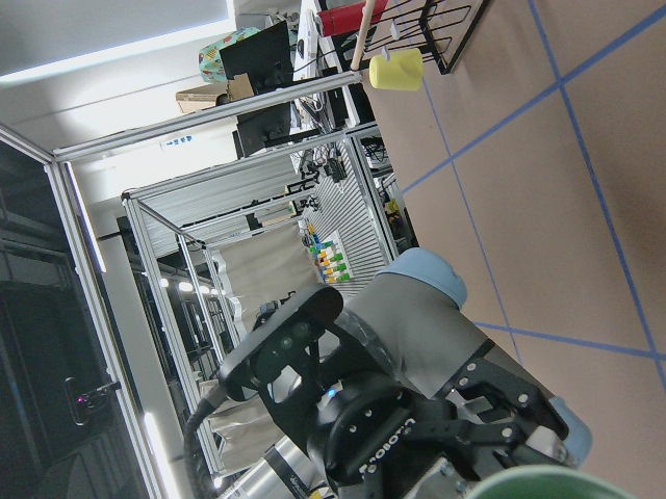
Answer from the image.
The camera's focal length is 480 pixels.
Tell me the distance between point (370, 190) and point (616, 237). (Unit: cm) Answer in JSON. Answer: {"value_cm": 144.4}
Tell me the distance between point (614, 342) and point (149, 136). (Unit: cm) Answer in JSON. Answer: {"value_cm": 125.8}
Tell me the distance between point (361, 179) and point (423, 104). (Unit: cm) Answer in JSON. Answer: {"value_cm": 96.3}
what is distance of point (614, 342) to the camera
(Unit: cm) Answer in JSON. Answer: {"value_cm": 73.0}
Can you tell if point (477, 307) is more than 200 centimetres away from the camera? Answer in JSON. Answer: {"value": false}
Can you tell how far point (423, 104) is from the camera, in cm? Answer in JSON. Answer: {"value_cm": 110.9}
